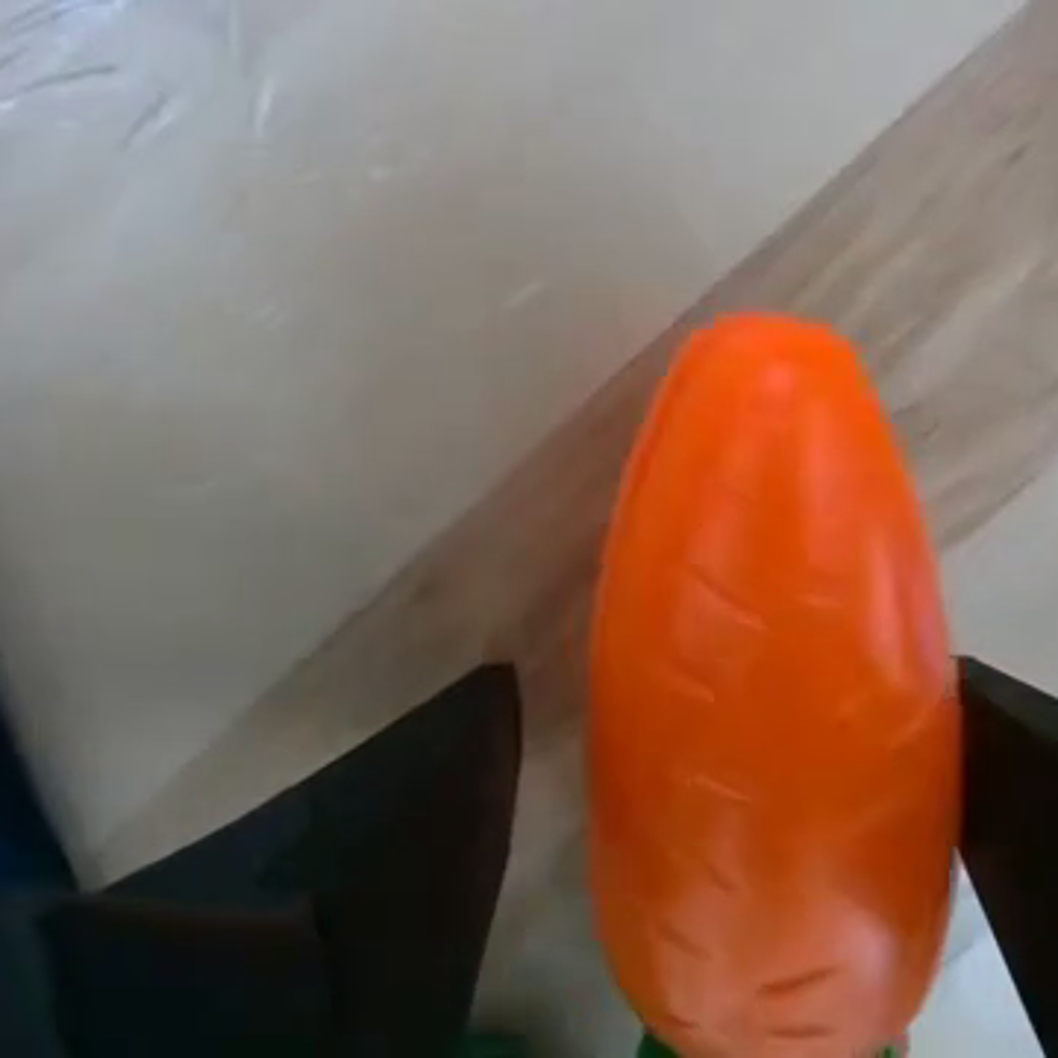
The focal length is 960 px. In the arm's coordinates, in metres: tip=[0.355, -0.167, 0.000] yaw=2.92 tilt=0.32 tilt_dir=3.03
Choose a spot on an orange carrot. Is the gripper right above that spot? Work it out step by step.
Orange carrot: at (768, 677)
Going straight down, the gripper lands at: (717, 705)
Gap right in the picture: about -0.007 m, after correcting for the viewing angle (in raw pixels, the point is right of the landing spot)
Gap up in the picture: about 0.016 m
Picture right, in the arm's axes = (cos(yaw), sin(yaw)) = (cos(2.92), sin(2.92)) = (-0.976, 0.220)
Picture up, in the arm's axes = (-sin(yaw), cos(yaw)) = (-0.220, -0.976)
Move = gap right * picture right + gap up * picture up = -0.007 * (-0.976, 0.220) + 0.016 * (-0.220, -0.976) = (0.003, -0.017) m
Target = tip + move = (0.355, -0.167) + (0.003, -0.017) = (0.358, -0.184) m
Distance to move = sqrt(0.003^2 + (-0.017)^2) = 0.017 m
Lined up (within 0.02 m)? 0.017 < 0.02, so yes
